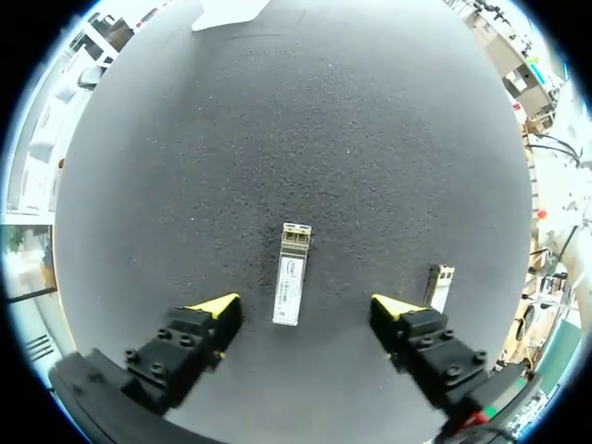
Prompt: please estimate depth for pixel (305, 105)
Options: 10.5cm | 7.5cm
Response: 10.5cm

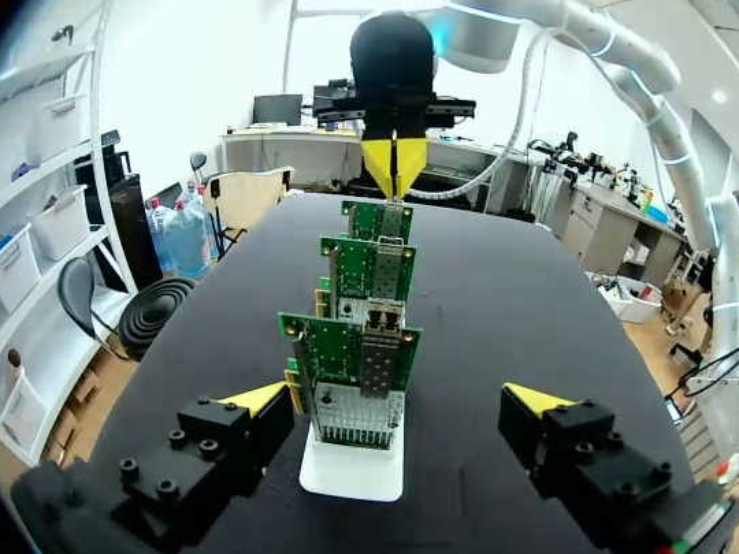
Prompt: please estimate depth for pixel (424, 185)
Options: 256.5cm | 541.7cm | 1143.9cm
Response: 256.5cm

